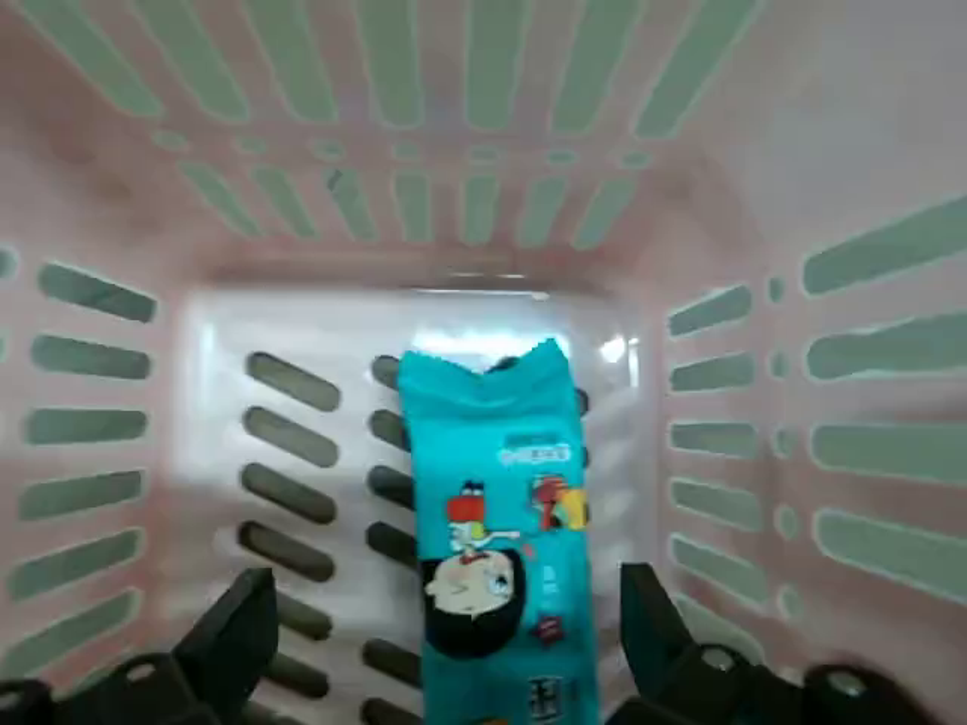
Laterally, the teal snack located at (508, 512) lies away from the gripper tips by 15 mm to the right.
